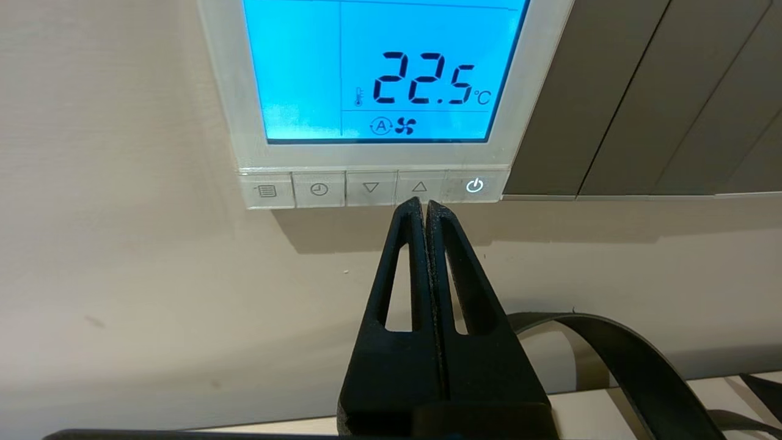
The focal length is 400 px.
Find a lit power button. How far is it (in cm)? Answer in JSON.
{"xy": [475, 186], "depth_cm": 13.4}
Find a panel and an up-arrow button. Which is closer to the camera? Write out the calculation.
Panel: at (226, 92), depth ≈ 10.1 cm
Up-arrow button: at (419, 185), depth ≈ 13.2 cm
Depths: 10.1 < 13.2
Closer to the camera: panel
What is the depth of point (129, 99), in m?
0.116
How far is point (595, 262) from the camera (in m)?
0.210
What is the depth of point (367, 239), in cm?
17.4
